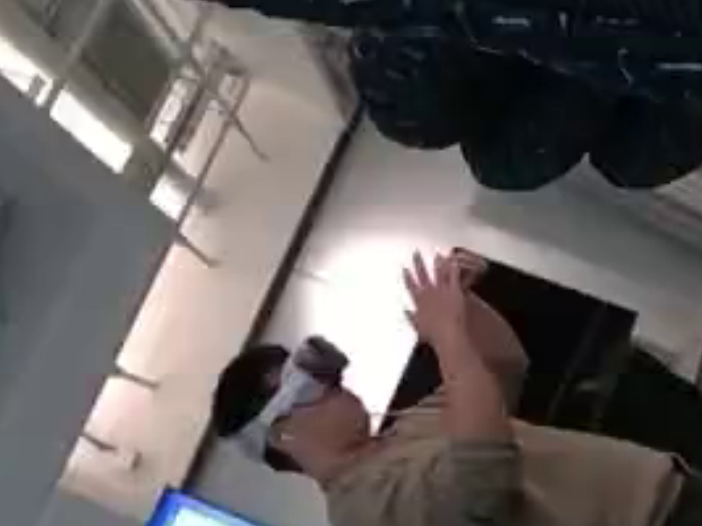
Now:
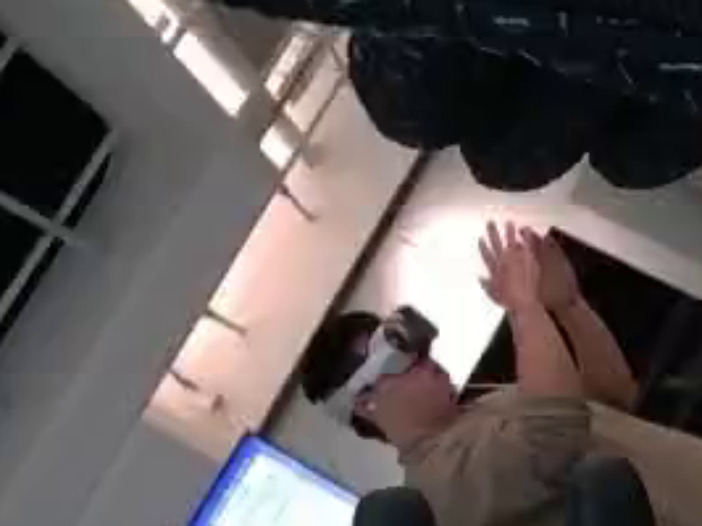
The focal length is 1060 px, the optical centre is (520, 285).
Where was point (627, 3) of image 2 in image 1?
on the gripper
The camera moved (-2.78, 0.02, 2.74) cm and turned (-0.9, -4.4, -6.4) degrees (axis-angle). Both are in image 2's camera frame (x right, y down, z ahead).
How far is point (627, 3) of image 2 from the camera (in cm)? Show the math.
In image 1: it moves with the camera, so can't triangulate
Depth by eye ≈ 7.9 cm
